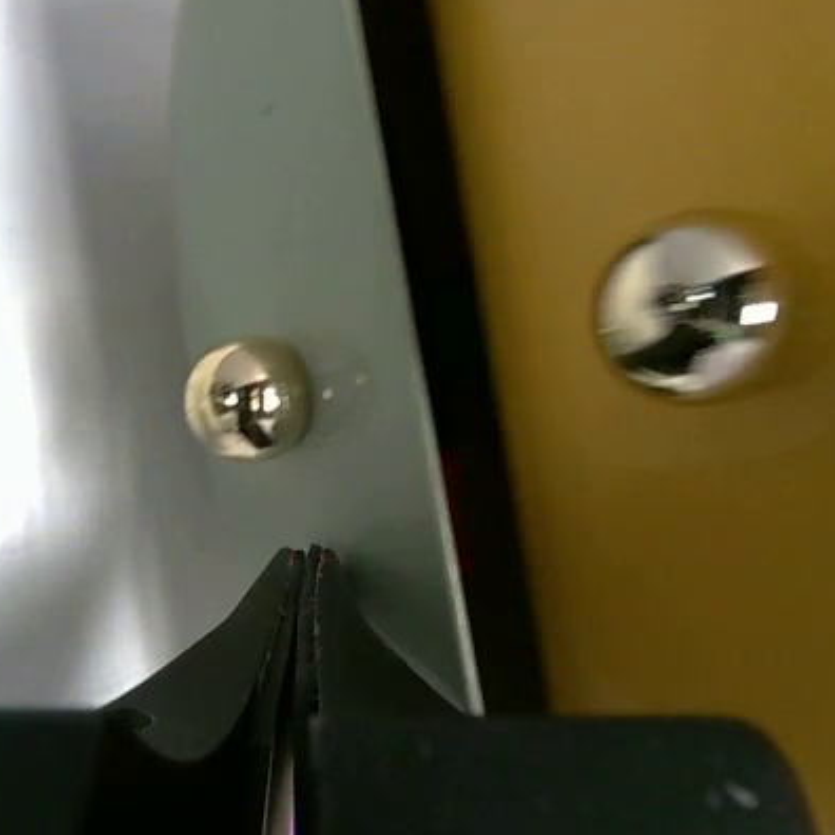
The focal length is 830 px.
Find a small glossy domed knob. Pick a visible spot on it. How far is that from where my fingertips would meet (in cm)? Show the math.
Where the fingertips would meet: pixel (305, 568), depth ≈ 14.9 cm
Small glossy domed knob: pixel (247, 391), depth ≈ 14.8 cm
Forward = object depth − fingertip depth = 14.8 − 14.9 = -0.1 cm
Right of the fingertips ≈ -1.0 cm
Down from the fingertips ≈ -3.2 cm
Distance = √(forward² + right² + down²) = √((-0.1)² + (-1.0)² + (-3.2)²) = 3.4 cm
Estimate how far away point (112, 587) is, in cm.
19.2
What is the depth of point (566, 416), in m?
0.114
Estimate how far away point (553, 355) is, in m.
0.114
